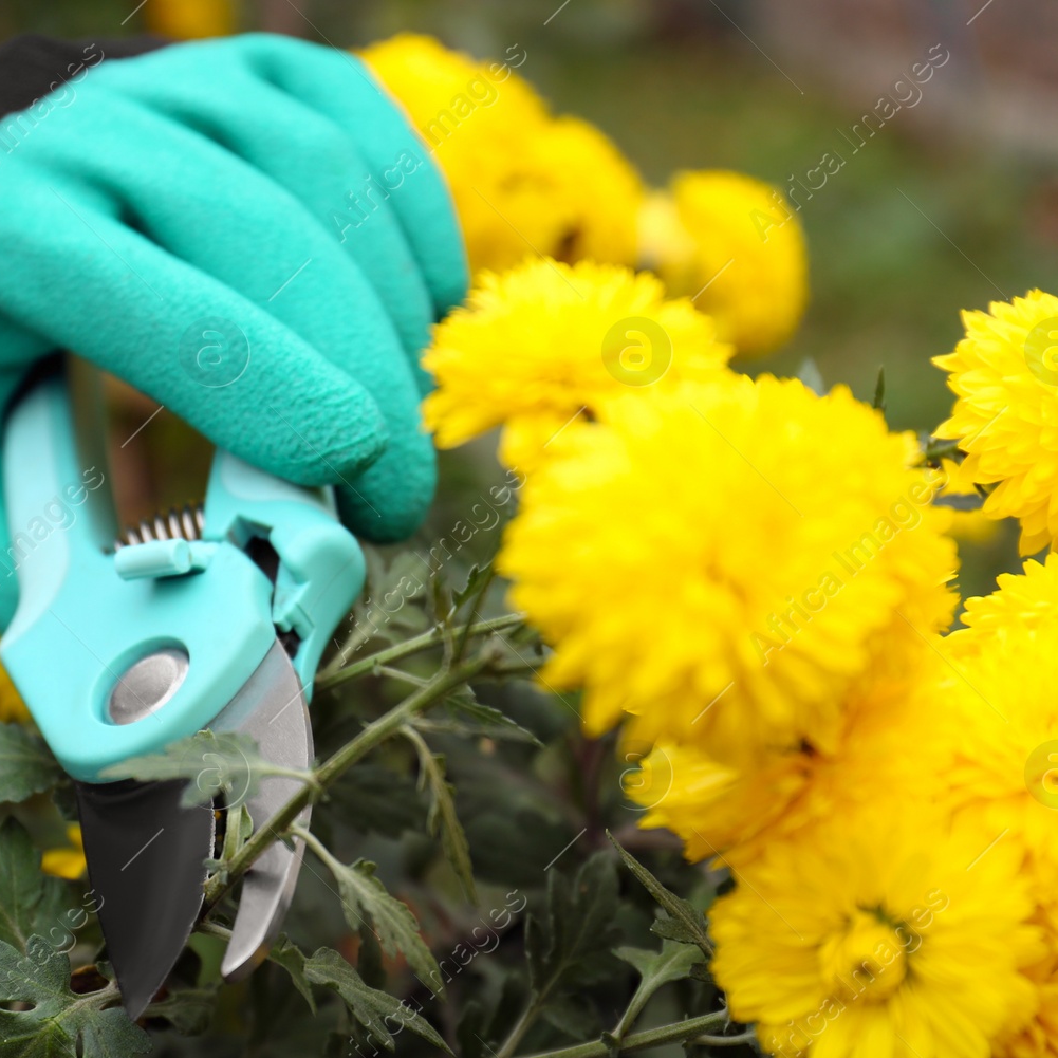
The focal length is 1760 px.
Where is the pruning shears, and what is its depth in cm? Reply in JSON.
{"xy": [166, 668], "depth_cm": 31.7}
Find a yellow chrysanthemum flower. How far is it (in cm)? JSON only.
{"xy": [727, 558], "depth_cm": 24.5}
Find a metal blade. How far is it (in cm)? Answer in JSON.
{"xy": [264, 798], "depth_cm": 30.2}
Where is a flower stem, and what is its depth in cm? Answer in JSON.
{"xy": [338, 768], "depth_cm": 28.7}
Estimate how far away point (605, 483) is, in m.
0.244
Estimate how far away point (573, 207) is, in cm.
50.3
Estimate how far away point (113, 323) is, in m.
0.373
